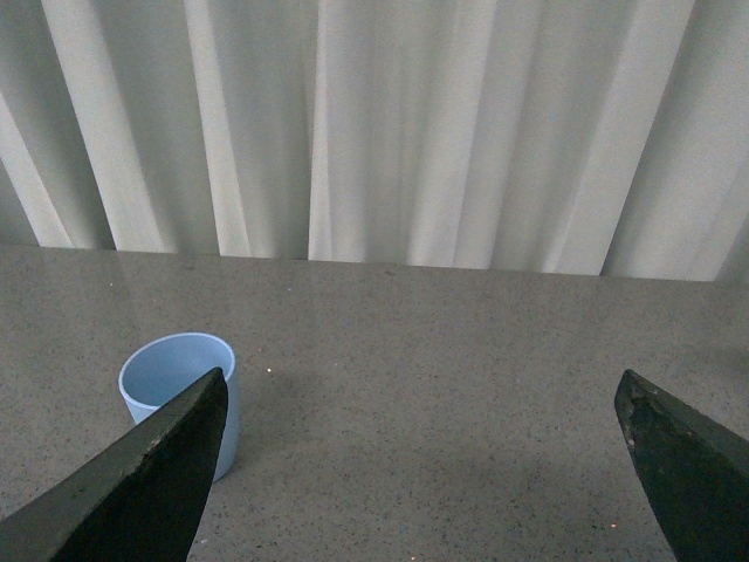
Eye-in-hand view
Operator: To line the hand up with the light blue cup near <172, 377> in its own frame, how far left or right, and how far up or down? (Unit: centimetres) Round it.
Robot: Left 17cm; down 18cm.
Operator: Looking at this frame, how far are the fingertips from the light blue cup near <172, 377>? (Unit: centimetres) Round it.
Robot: Roughly 32cm.
